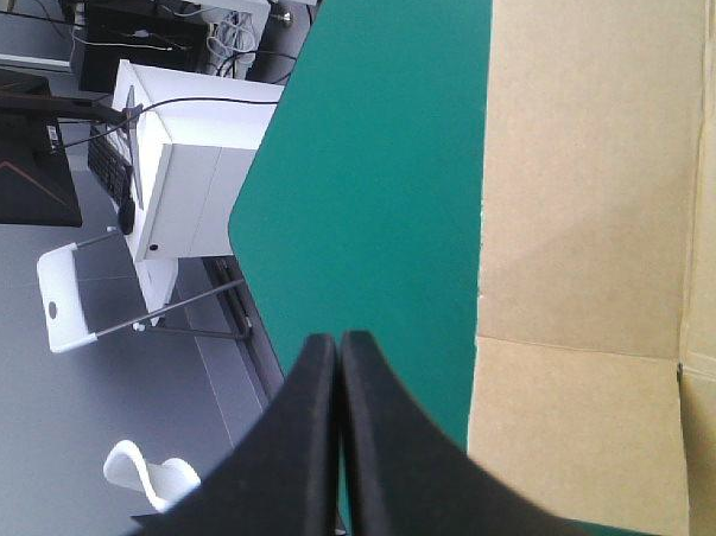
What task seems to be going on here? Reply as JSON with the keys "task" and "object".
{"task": "handling or folding a box", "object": "cardboard box"}
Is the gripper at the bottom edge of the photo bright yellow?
No, it's dark, nearly black.
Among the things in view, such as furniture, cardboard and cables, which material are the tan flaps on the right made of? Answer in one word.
Cardboard
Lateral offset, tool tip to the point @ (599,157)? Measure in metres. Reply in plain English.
Best guess: 0.134 m to the right.
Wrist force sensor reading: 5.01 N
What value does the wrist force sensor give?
The wrist force sensor reads 5.01 N.
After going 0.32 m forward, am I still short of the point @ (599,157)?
No.
